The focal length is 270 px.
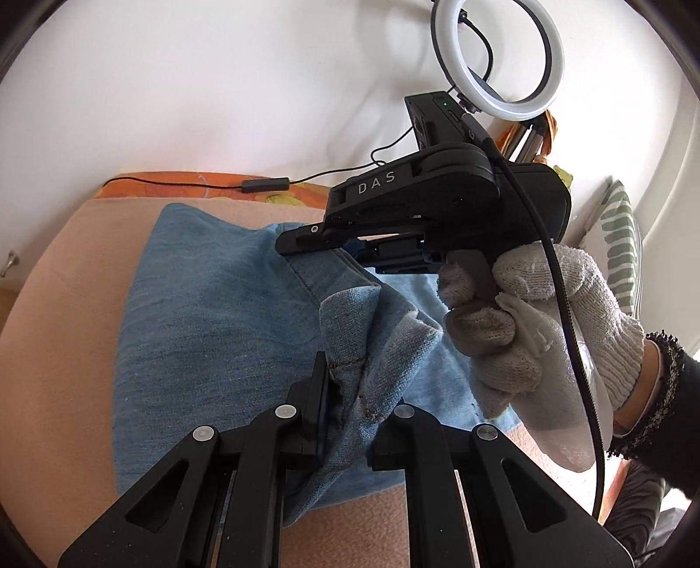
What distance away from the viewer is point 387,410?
2.99 inches

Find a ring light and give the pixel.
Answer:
[499,57]

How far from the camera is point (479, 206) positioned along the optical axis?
9.8 cm

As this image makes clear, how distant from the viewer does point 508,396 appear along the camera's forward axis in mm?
99

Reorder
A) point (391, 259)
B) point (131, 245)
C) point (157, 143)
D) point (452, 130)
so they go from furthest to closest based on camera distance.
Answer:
1. point (157, 143)
2. point (131, 245)
3. point (391, 259)
4. point (452, 130)

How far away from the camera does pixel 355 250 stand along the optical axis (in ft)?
0.62

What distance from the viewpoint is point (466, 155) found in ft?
0.27

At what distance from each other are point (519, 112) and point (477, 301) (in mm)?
404

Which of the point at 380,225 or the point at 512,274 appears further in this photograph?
the point at 380,225

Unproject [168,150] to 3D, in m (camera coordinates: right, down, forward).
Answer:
(-0.286, -0.223, 0.321)

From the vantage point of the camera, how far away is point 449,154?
86 mm

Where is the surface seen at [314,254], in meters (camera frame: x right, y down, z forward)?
(-0.020, -0.022, 0.169)

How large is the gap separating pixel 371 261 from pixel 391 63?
354 mm

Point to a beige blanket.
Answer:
[57,350]

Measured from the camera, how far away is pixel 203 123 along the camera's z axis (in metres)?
0.31

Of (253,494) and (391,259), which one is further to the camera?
(391,259)

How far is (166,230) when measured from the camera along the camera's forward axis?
0.17 meters

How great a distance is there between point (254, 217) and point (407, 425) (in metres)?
0.30

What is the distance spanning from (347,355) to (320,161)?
40.6 cm
